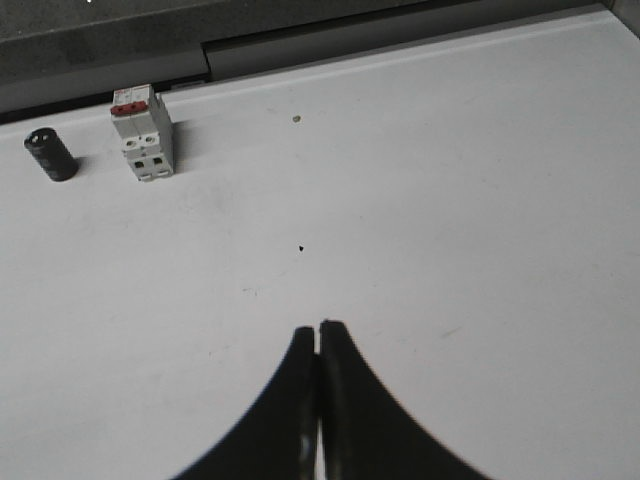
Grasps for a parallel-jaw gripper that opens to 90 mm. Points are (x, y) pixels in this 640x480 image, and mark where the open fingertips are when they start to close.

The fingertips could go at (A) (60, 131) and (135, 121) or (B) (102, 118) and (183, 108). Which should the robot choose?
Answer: B

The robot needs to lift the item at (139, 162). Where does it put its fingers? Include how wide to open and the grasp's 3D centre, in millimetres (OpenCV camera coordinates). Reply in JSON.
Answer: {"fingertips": [[98, 134], [184, 115]], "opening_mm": 81, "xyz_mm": [-166, -99, 471]}

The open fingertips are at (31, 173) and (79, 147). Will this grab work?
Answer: Yes

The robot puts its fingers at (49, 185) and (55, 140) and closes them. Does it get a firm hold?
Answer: Yes

